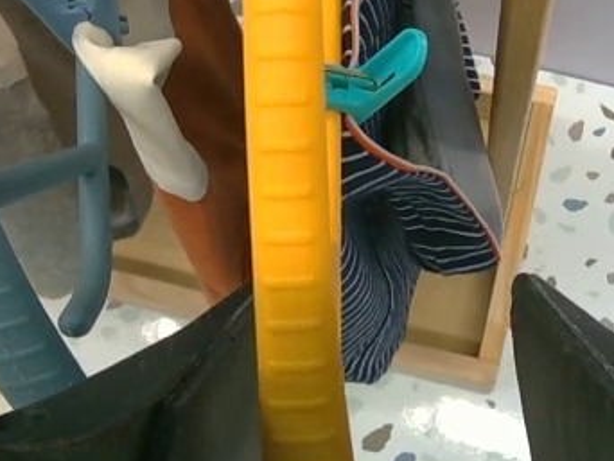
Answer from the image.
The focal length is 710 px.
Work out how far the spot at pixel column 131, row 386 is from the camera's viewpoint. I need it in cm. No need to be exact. About 9 cm.
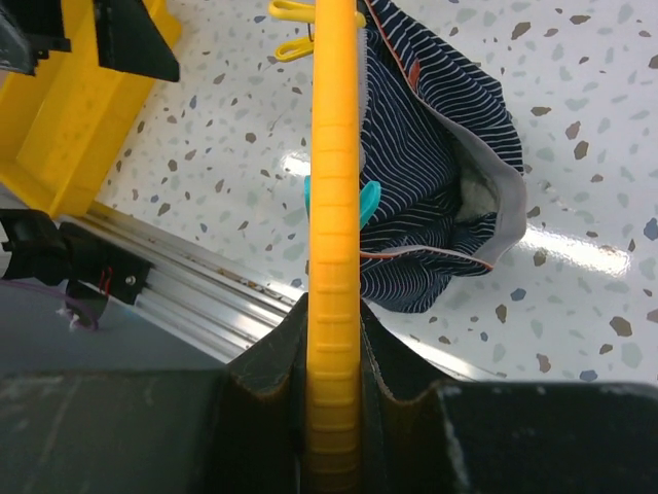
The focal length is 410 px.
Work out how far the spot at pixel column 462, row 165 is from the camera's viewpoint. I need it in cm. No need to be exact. About 38 cm.
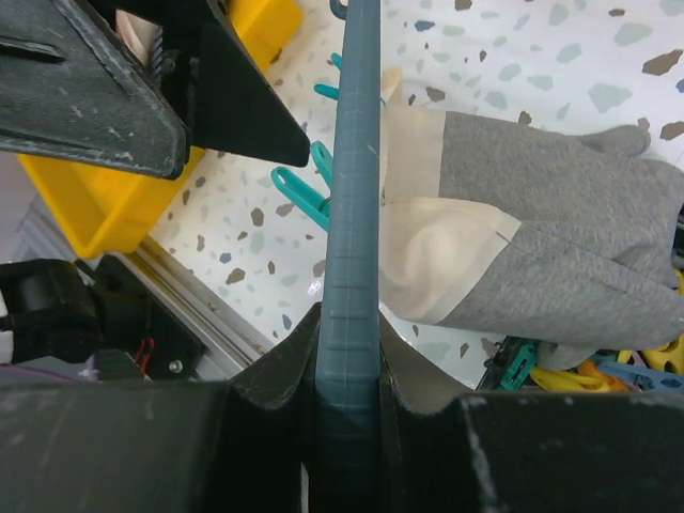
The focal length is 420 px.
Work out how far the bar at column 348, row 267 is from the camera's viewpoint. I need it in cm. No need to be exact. About 8 cm.
